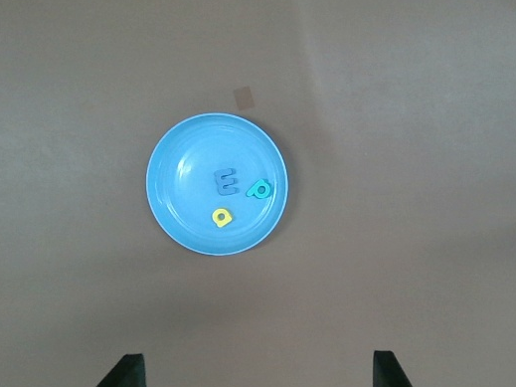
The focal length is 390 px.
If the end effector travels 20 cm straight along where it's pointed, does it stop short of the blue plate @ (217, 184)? Yep
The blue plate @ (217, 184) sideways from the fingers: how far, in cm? Left 8.9 cm
